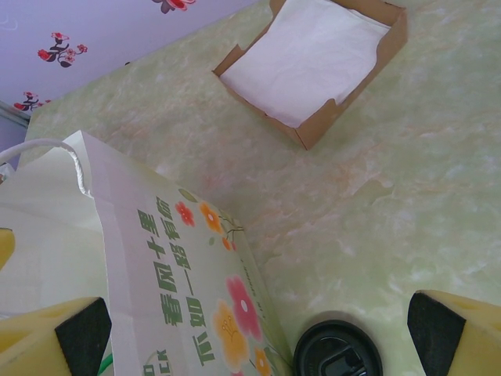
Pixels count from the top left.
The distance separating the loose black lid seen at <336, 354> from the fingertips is 26.7 cm.
